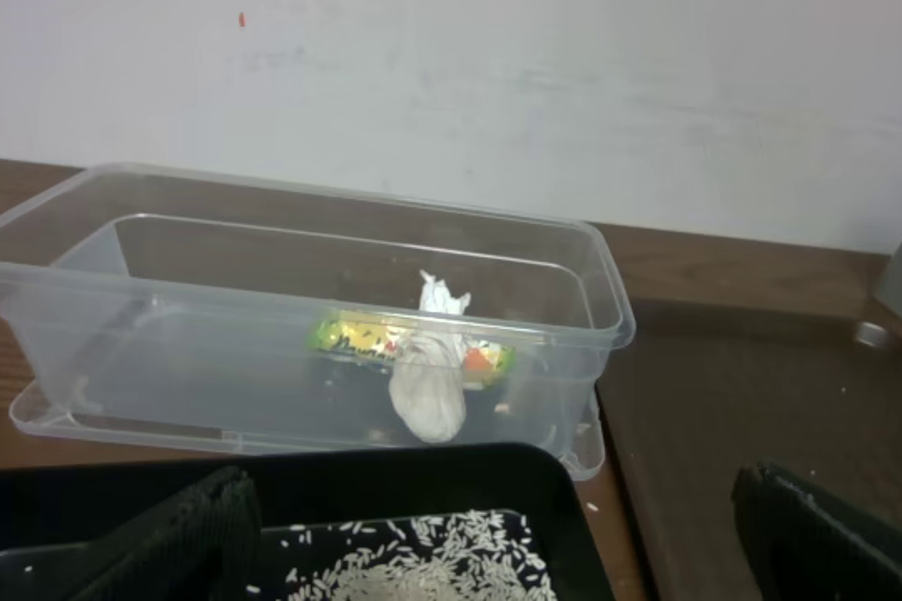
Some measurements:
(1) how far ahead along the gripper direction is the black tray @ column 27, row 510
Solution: About 3.6 in
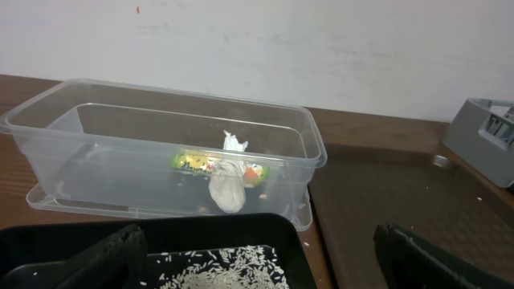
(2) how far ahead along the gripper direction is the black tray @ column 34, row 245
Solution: About 3.6 in
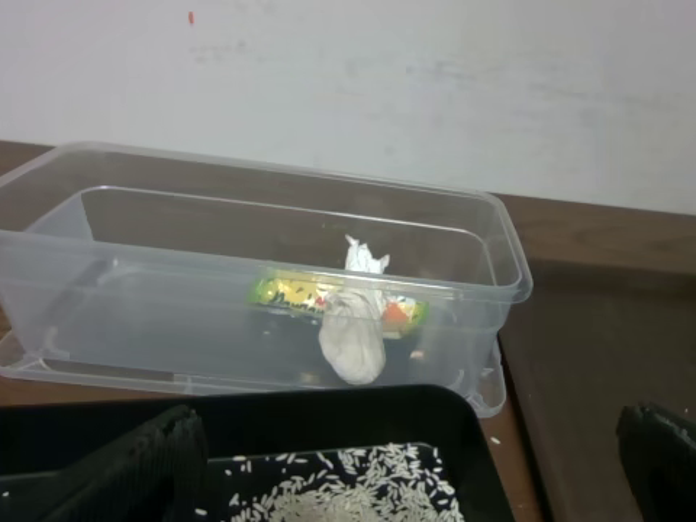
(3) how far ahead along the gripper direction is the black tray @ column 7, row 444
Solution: About 3.7 in
